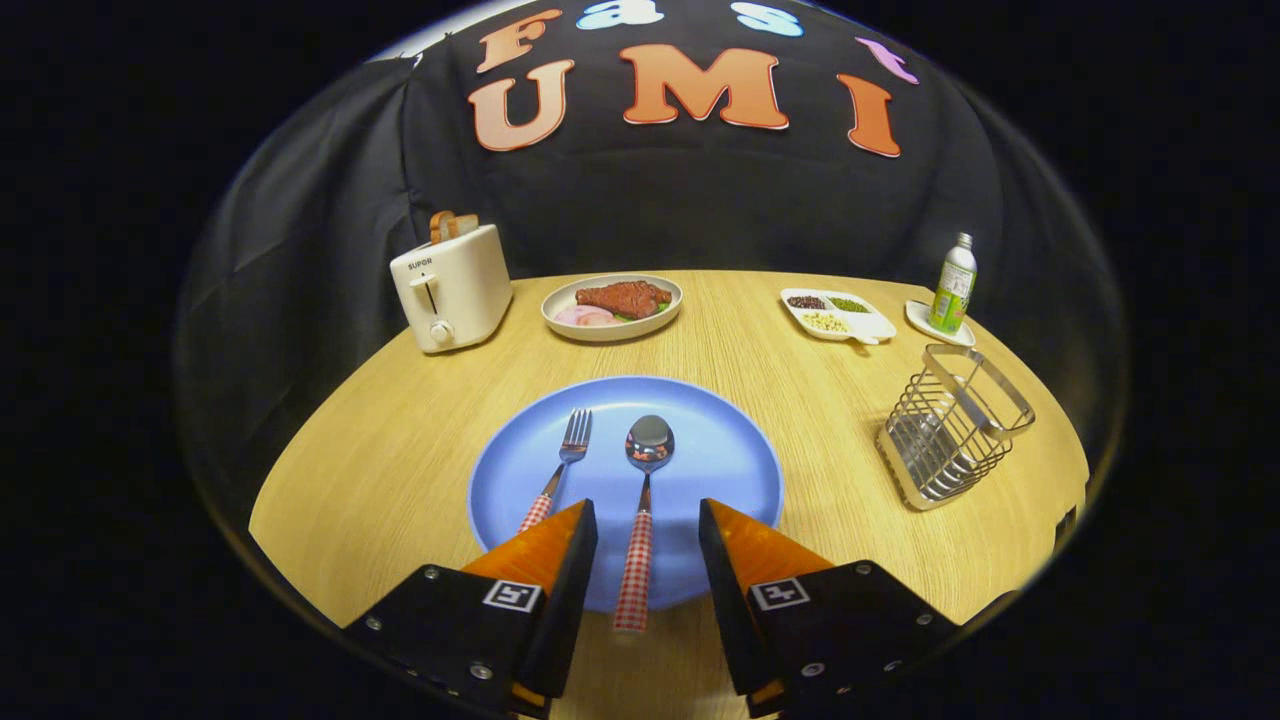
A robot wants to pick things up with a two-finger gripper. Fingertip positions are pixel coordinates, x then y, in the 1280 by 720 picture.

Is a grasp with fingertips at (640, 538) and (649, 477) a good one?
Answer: No

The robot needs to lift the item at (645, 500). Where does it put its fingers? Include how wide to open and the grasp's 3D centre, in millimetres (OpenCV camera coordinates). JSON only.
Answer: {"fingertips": [[611, 500], [679, 493]], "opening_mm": 44, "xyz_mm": [-2, 91, 196]}

